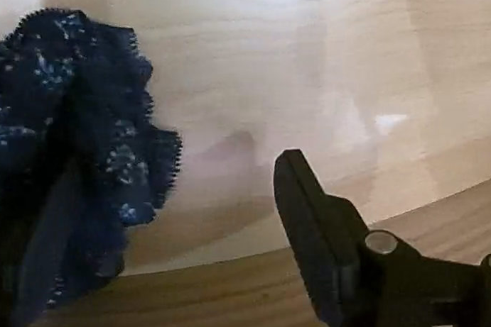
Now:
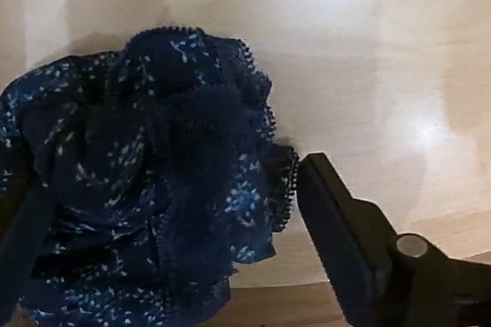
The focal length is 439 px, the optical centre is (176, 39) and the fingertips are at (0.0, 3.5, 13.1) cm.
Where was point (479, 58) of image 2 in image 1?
[390, 11]
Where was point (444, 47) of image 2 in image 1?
[349, 10]
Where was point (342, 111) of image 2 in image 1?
[259, 86]
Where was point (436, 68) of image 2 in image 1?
[348, 27]
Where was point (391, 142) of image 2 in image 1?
[316, 111]
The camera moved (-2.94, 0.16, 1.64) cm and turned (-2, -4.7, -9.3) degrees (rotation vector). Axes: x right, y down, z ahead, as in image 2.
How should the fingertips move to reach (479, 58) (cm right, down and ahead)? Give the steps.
Same point in image 1: (390, 11)
Lens distortion: too large to triangulate
Depth: about 13.9 cm
Right of the camera: about 11.7 cm
Down from the camera: about 0.7 cm
From the fingertips = (right, down, depth) - fingertips = (11.7, 0.7, 13.9) - (0.0, 3.5, 13.1) = (11.7, -2.8, 0.8) cm
Between the fingers? no
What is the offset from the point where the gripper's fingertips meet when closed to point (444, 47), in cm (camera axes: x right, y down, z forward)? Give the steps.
Same point in image 1: (349, 10)
Lens distortion: too large to triangulate
Depth: about 13.8 cm
Right of the camera: about 9.7 cm
Down from the camera: about 0.3 cm
From the fingertips = (right, down, depth) - fingertips = (9.7, 0.3, 13.8) - (0.0, 3.5, 13.1) = (9.7, -3.2, 0.7) cm
Between the fingers? no
